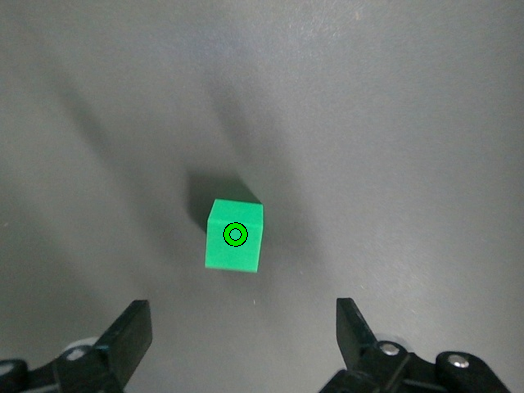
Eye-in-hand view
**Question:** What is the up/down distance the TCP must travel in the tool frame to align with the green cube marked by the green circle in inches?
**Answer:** 1.5 in up

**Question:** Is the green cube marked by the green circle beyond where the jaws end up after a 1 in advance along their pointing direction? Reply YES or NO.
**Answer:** YES

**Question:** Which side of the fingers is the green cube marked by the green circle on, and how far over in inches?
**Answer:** 0.3 in to the left

